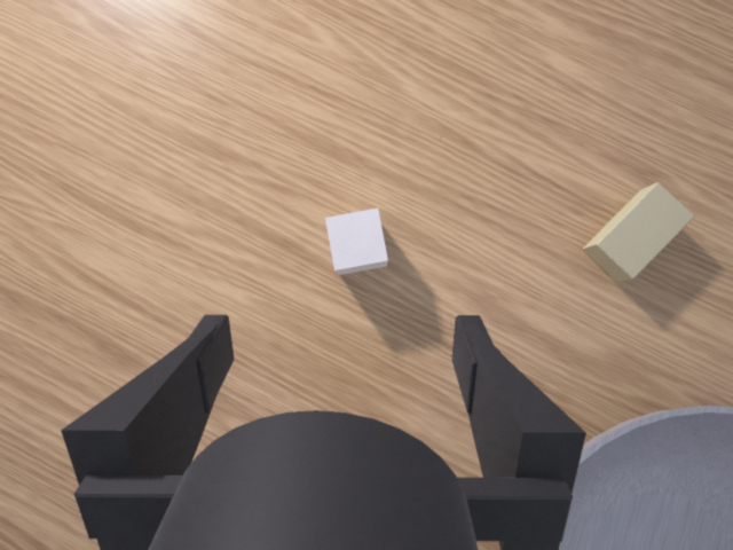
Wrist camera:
Q: What depth would a depth sensor at the camera report for the point at (598, 34), in millimeters? A rough figure will do.
A: 283 mm
Q: In this image, is the block at (356, 241) over 400 mm away from the camera? True or false?
A: False
Q: Find the distance between the point at (332, 190) and the camera. Give it in millimeters. A rough figure will do.
A: 279 mm
Q: Are the camera and the point at (488, 275) separated by more than 100 mm? True or false?
A: True
Q: In this picture, how far from the camera is the point at (58, 282), in millimeters? A rough figure will do.
A: 278 mm
